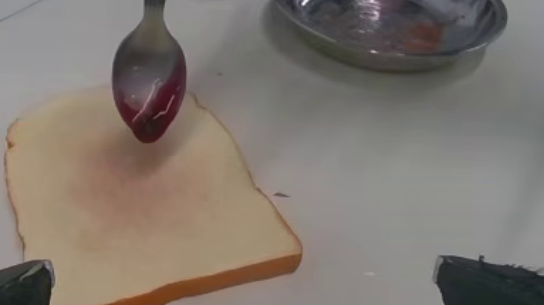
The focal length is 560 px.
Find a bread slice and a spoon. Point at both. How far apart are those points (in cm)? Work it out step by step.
Bread slice: pixel (141, 224), depth ≈ 23.4 cm
Spoon: pixel (148, 67), depth ≈ 23.8 cm
Difference in the image plane ≈ 6.7 cm
Depth difference = 23.8 − 23.4 = 0.4 cm
Straight-line distance = √(difference in the image plane² + depth difference²) = √(6.7² + 0.4²) = 6.7 cm
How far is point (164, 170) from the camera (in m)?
0.256
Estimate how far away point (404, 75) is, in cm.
32.0
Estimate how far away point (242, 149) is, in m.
0.268
